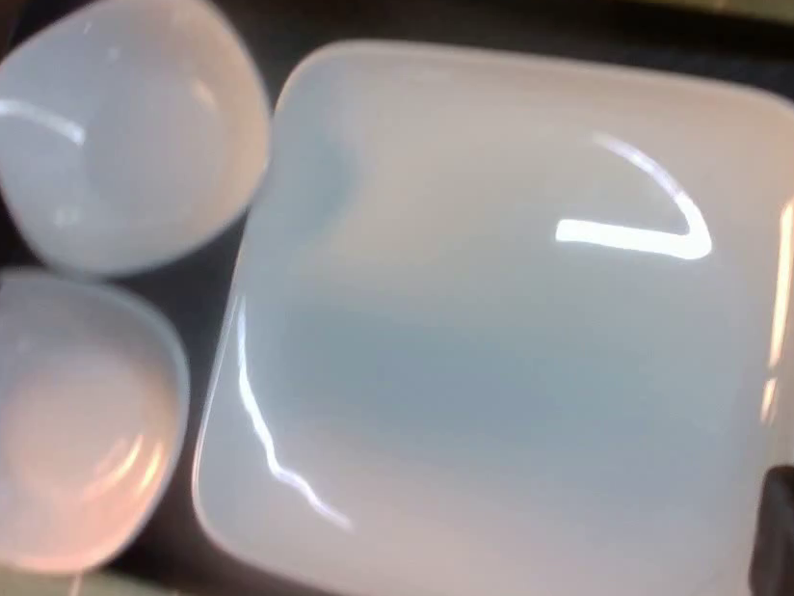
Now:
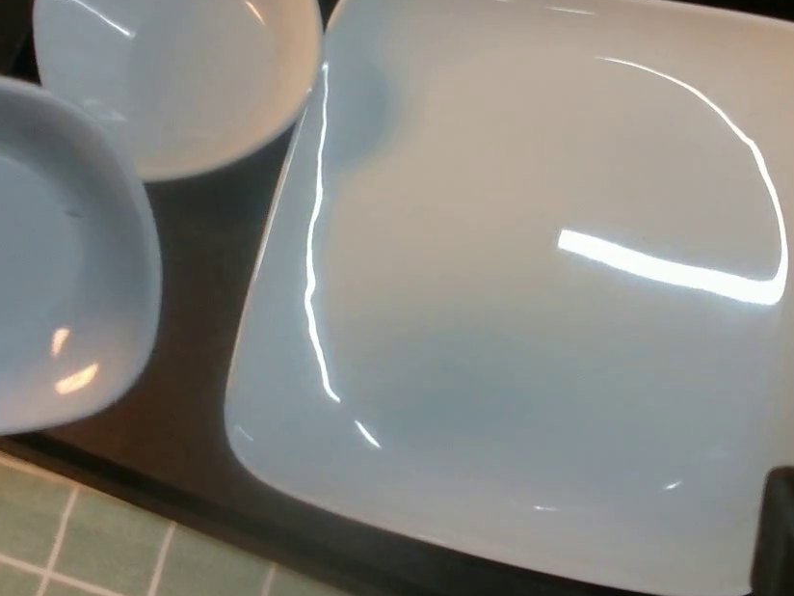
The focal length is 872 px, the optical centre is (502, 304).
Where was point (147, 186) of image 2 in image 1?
[113, 281]
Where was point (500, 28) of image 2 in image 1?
[448, 87]
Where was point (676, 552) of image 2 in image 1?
out of view
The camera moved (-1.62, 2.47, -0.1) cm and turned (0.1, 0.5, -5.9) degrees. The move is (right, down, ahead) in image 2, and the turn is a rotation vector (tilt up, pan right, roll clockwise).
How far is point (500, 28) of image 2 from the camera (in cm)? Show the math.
Match in image 1: (448, 87)
Lens distortion: small
With the camera's turn undone = (448, 87) rotated by (-0.1, -0.5, 5.9) degrees = (463, 84)
Parallax in y = 84 − 28 = 56 px
Pixels from centre = 84 − 304 = -220 px
Depth = (focal length × move down − pixels from centre × move ahead) / parallax = (872 × 2.47 − (-220) × (-0.1)) / 56 = (2153.84 − 22) / 56 = 2131.84 / 56 = 38.1 cm
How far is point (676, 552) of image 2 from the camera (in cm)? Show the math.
Match in image 1: out of view, so can't triangulate
Estimated depth ≈ 33.8 cm
